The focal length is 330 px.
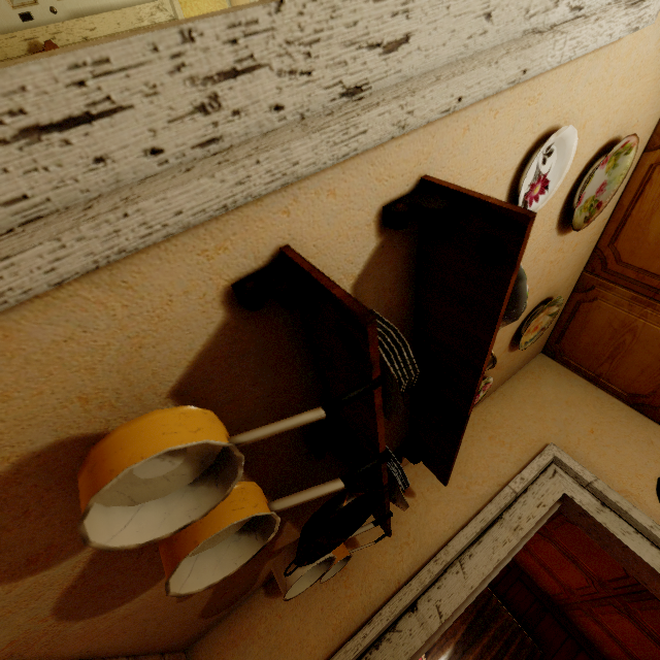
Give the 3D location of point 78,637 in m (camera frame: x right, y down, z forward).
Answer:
(-0.80, 0.98, 1.05)

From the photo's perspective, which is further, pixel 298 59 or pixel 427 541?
pixel 427 541

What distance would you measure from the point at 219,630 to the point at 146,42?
236 centimetres

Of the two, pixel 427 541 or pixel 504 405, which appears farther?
pixel 504 405

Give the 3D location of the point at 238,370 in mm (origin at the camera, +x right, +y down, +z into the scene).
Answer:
(-222, 99, 802)

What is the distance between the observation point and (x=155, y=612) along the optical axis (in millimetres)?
1259

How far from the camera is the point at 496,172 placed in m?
0.95

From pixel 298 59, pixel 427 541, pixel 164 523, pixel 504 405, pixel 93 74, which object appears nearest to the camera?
pixel 93 74

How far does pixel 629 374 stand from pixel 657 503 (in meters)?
0.72

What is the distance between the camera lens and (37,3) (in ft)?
9.68

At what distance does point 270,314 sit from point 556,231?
136 centimetres

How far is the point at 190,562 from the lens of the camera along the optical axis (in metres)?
0.84

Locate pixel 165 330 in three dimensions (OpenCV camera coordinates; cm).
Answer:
(-31, 0, 63)

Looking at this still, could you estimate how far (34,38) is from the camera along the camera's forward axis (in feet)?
9.87

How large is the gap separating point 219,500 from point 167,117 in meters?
0.64

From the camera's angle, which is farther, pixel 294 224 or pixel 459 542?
pixel 459 542

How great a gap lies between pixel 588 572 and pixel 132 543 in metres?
4.88

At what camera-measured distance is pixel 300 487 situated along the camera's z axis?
1.39 m

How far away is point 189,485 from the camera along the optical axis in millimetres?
665

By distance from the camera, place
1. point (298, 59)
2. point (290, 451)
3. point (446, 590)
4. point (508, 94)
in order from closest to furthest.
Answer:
1. point (298, 59)
2. point (508, 94)
3. point (290, 451)
4. point (446, 590)

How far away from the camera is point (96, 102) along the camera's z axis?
1.32ft

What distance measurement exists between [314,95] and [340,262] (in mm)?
343

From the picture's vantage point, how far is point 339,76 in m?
0.55
